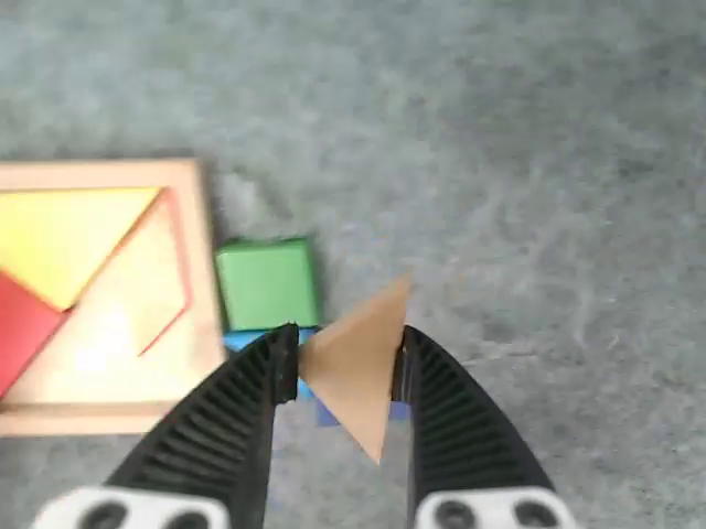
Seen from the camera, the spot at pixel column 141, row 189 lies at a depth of 192 mm.
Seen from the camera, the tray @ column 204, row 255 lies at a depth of 199 mm.
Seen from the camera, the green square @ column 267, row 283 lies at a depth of 204 mm.
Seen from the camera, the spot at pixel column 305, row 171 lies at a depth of 197 mm.
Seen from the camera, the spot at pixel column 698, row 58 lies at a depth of 182 mm.
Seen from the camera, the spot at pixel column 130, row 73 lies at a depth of 187 mm.
